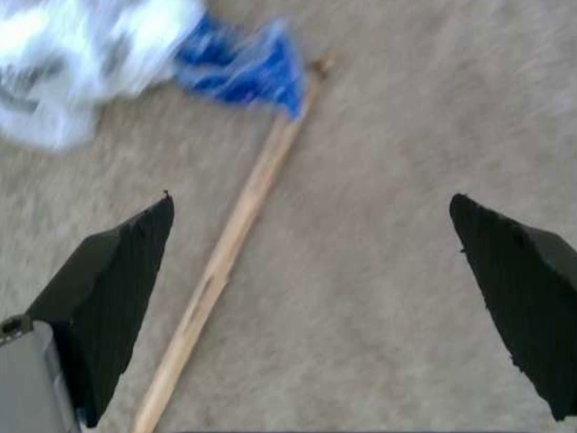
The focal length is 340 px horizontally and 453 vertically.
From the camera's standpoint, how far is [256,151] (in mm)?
207

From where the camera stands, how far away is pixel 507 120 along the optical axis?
18.4 centimetres

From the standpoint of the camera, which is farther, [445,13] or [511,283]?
[445,13]

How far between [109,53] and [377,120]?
16.0cm

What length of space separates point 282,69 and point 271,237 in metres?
0.075

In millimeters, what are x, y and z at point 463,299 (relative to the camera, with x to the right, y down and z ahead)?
(99, 35, 191)

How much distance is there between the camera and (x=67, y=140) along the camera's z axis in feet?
0.750

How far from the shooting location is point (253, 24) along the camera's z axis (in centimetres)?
20.5

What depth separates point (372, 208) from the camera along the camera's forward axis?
0.197 m

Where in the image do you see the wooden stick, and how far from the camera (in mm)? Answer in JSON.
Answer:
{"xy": [230, 252], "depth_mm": 212}

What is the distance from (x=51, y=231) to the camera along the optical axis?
233mm

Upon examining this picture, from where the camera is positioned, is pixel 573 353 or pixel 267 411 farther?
pixel 267 411

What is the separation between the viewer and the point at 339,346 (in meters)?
0.203

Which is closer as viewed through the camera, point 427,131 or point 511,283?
point 511,283

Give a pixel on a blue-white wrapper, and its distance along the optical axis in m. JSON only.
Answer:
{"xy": [125, 48], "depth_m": 0.197}

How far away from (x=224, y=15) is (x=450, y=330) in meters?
0.195

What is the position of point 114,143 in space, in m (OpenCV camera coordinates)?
(-0.116, -0.037, 0.223)

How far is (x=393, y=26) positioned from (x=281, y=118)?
0.076m

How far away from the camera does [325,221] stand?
0.663 ft
